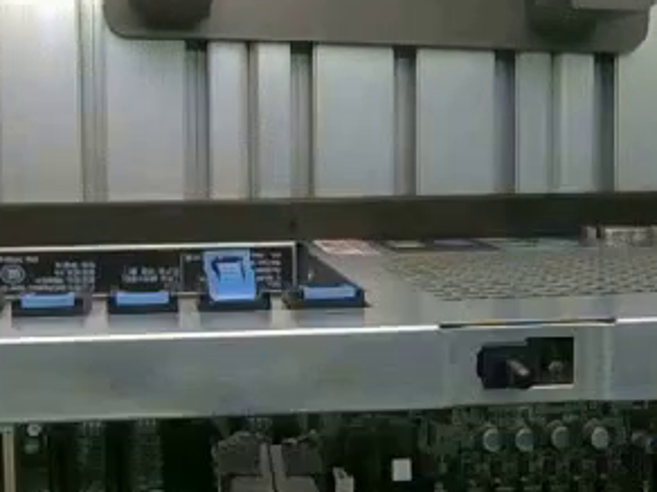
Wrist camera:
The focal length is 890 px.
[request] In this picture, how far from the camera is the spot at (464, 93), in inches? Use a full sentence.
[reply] The camera sees the spot at (464, 93) at a depth of 13.7 inches.
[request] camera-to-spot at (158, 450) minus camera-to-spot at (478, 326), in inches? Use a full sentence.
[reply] The front-to-back separation from the spot at (478, 326) back to the spot at (158, 450) is 5.5 inches.
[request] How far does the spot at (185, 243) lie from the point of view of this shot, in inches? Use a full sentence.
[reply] From the viewpoint of this photo, the spot at (185, 243) is 12.6 inches away.
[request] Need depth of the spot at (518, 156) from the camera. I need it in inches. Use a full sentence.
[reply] The spot at (518, 156) has a depth from the camera of 13.9 inches.
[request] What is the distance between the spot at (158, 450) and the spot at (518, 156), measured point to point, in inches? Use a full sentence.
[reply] Between the spot at (158, 450) and the spot at (518, 156), the distance is 7.0 inches.
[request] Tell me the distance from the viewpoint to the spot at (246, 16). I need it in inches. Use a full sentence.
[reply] Measured from the camera, the spot at (246, 16) is 12.8 inches away.
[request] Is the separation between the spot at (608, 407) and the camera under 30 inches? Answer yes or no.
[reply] Yes.
